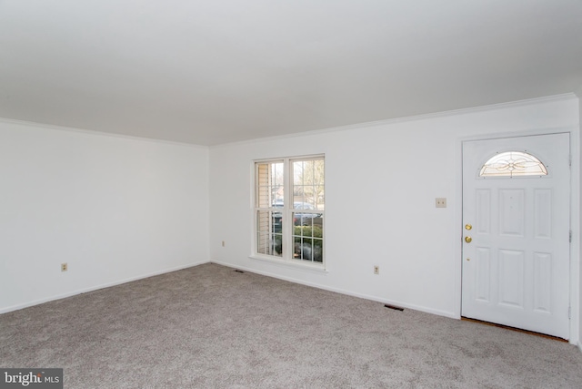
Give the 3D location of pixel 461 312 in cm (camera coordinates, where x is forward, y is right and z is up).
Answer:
(320, 193, -134)

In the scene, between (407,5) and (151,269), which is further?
(151,269)

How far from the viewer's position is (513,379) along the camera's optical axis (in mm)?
2152

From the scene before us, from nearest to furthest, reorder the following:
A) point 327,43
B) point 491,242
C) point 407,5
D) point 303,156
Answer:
point 407,5
point 327,43
point 491,242
point 303,156

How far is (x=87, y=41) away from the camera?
1674 mm

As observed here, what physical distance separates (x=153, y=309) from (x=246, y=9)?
3424mm

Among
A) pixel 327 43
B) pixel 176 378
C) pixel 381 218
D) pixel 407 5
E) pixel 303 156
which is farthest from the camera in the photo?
pixel 303 156

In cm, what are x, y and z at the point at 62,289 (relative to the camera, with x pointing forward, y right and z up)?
(386, -313, -130)

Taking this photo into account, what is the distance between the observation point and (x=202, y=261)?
564cm

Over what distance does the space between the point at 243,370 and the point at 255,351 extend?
275 mm

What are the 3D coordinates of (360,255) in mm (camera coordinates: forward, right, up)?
(3877, 956, -838)

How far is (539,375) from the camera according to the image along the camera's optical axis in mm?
2197

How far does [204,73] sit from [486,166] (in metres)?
3.01

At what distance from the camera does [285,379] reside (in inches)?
85.3

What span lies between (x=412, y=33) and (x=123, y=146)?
174 inches

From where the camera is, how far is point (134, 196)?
4.62 meters

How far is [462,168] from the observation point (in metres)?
3.19

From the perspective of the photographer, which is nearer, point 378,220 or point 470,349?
point 470,349

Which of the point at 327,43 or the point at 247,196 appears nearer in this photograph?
the point at 327,43

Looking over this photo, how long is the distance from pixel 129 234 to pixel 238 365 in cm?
321

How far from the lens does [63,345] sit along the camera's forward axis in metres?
2.63

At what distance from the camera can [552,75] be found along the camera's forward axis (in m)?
2.21

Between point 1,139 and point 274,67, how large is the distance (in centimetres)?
366
